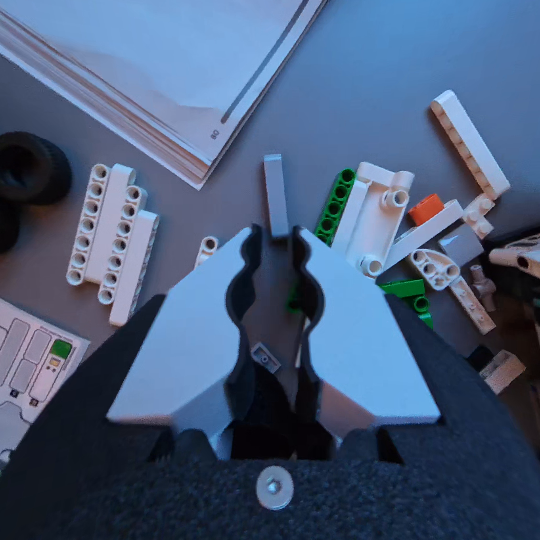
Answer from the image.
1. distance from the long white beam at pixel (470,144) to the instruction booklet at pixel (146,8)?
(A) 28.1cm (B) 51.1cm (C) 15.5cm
(C)
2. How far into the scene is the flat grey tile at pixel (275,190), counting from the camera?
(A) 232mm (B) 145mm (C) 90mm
(B)
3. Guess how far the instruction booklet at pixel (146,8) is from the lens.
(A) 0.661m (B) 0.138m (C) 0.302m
(B)
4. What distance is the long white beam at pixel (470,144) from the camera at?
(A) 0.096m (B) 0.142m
(B)
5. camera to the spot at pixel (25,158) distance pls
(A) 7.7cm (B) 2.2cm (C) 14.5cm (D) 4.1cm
(C)
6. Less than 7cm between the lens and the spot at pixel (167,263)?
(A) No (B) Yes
(A)
